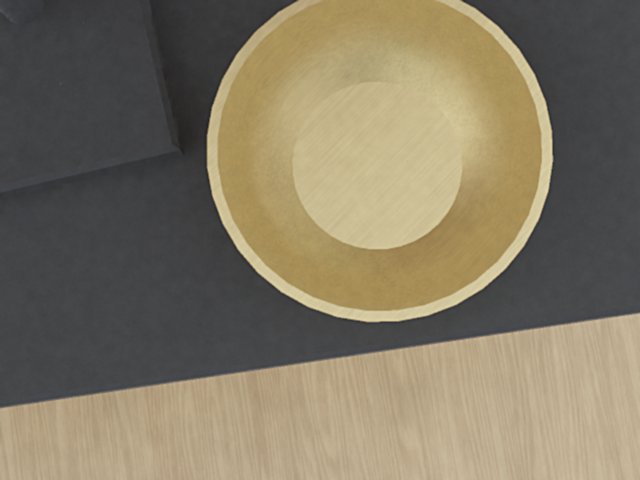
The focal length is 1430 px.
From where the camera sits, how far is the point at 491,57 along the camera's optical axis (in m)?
0.430

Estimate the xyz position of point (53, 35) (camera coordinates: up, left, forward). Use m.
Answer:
(0.064, 0.083, 0.443)

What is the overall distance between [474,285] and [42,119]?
143mm

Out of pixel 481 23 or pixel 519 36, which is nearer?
pixel 481 23

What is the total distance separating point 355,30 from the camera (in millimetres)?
440

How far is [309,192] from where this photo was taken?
17.62 inches

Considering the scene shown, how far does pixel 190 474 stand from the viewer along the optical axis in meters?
1.124

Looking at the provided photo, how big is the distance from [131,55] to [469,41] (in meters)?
0.104

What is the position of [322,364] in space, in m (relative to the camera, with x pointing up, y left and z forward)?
(-0.099, -0.002, 1.131)

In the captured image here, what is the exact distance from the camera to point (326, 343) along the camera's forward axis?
447 mm

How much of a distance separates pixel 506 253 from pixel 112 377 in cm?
13.0

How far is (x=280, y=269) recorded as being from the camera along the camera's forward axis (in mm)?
423

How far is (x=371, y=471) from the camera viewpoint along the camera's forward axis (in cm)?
112.1

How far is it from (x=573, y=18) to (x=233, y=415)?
720 mm

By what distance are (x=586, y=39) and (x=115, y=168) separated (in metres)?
0.155

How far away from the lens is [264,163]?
0.442 metres

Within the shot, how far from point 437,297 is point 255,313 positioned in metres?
0.063

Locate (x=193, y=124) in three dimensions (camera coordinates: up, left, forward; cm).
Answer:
(3.7, 4.0, 45.5)

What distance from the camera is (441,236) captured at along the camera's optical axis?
44.3cm

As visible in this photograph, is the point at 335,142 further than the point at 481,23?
Yes
